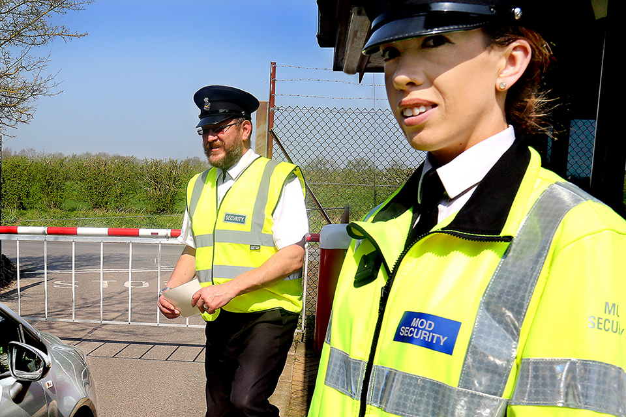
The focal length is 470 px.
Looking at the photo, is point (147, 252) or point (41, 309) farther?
point (147, 252)

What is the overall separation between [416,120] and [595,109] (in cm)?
132

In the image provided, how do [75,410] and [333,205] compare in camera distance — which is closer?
[75,410]

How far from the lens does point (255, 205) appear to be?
2.89 m

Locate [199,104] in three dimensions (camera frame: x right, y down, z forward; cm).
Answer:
(-79, -72, 323)

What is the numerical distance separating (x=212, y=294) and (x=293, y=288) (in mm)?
554

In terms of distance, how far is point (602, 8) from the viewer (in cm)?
178

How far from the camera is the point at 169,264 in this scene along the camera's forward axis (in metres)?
12.0

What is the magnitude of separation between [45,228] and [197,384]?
2.68m

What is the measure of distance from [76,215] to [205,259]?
20.7 metres

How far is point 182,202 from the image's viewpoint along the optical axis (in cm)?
2158

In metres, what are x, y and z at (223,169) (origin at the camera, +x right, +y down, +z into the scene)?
(-0.59, -0.26, 3.12)

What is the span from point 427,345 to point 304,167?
470 cm

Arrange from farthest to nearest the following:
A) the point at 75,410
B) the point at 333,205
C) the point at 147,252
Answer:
the point at 147,252 > the point at 333,205 > the point at 75,410

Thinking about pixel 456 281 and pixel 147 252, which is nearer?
pixel 456 281

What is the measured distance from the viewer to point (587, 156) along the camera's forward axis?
2.03 m

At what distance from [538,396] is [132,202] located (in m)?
22.8

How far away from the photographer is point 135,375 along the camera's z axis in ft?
14.7

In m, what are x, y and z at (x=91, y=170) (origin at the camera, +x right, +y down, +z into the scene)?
(-10.48, -1.81, 22.11)

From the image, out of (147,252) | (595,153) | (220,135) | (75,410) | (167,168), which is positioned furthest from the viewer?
(167,168)

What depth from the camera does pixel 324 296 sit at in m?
1.82

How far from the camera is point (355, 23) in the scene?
2.31 m

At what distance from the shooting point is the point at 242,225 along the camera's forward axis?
2.86m
